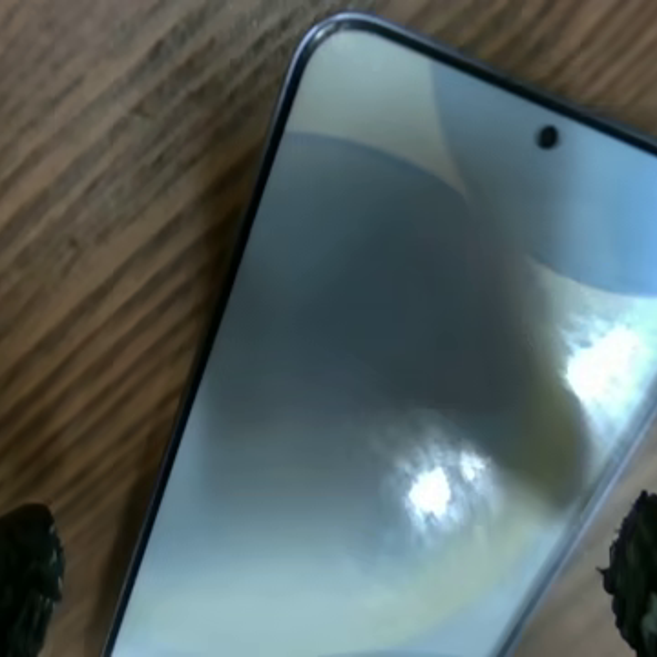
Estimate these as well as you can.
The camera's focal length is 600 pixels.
the phone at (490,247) forward offset from the jaw tips along the gripper's pointing direction (inches): 0.8
the phone alignment move from the tool axis (inches): 0.9 to the right, 1.7 up
